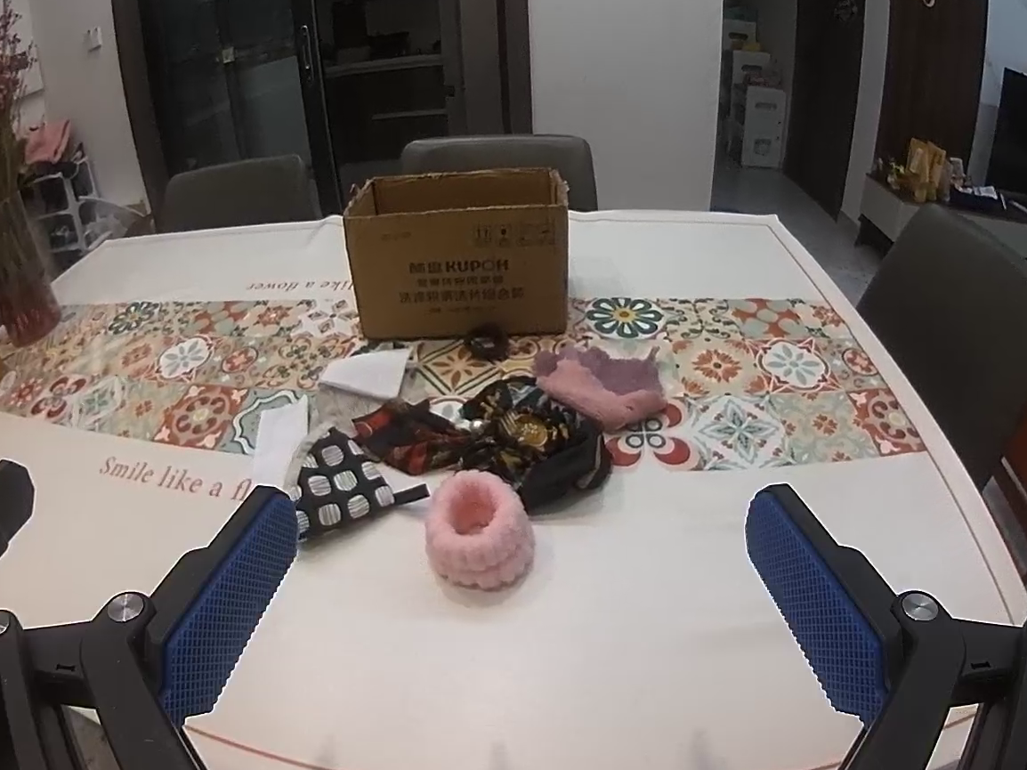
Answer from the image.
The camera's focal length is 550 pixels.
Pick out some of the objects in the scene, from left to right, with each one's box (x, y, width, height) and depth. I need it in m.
1. gray chair: [157, 155, 162, 78], 1.003 m
2. white paper card: [252, 396, 57, 92], 0.494 m
3. black white dotted cloth: [287, 428, 142, 111], 0.401 m
4. white paper card: [319, 350, 93, 50], 0.523 m
5. cardboard box: [344, 169, 224, 171], 0.556 m
6. gray chair: [400, 134, 198, 77], 0.973 m
7. pink fluffy scrunchie: [425, 471, 109, 119], 0.373 m
8. black hair tie: [464, 323, 46, 40], 0.605 m
9. pink knitted fabric: [534, 347, 133, 84], 0.522 m
10. cardboard box: [722, 19, 35, 30], 3.480 m
11. cardboard box: [741, 131, 42, 38], 3.490 m
12. cardboard box: [745, 86, 40, 52], 3.341 m

